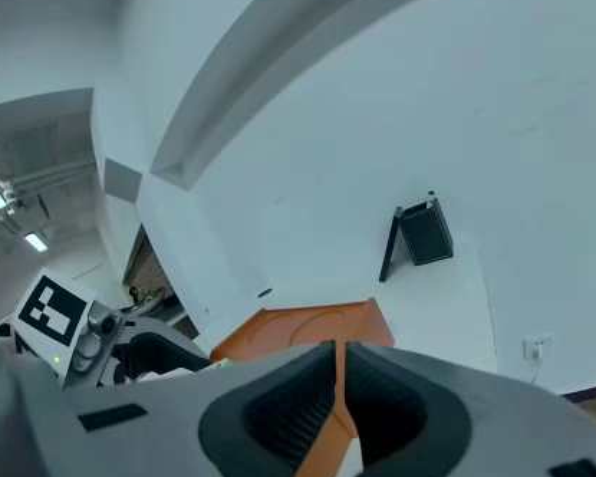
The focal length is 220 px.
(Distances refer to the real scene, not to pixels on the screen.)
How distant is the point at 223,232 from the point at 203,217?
17.8 centimetres

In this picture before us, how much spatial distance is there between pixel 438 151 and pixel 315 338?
17.63 inches

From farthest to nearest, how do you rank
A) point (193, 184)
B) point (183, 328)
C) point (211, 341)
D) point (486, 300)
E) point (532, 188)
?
point (183, 328) → point (193, 184) → point (211, 341) → point (532, 188) → point (486, 300)

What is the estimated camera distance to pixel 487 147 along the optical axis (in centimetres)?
32.5

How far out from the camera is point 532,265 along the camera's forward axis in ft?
1.07

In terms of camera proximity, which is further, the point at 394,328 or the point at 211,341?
the point at 211,341

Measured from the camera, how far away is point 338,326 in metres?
0.26

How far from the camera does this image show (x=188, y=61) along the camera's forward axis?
0.56m

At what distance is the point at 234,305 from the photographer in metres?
1.12

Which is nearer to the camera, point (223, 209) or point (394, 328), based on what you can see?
point (394, 328)

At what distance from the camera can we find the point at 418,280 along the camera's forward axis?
38.4 cm

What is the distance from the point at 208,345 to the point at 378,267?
1.711 feet

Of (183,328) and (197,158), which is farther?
(183,328)

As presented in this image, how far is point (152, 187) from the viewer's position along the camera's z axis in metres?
1.01

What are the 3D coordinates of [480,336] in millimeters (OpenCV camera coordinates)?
(210, 121, 189)

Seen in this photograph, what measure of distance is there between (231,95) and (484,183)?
2.777 feet

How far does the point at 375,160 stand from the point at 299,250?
399mm

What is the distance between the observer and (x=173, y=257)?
3.519ft

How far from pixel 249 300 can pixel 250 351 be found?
559mm

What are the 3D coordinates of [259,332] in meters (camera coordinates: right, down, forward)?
(-0.068, 0.156, 0.352)

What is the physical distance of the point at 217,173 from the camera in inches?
35.63

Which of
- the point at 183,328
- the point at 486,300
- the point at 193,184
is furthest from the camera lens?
the point at 183,328

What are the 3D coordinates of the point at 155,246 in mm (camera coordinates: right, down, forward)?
(-856, 50, 1233)
